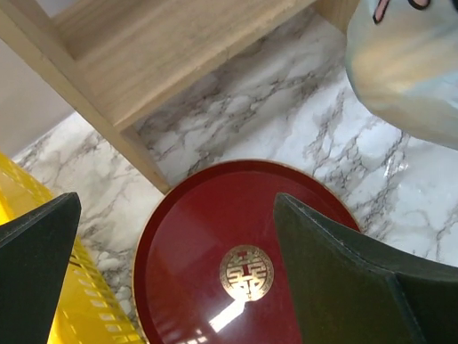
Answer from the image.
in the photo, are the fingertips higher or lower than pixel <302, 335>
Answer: Higher
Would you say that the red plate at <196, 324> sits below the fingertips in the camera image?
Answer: Yes
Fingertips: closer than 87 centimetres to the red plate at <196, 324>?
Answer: Yes
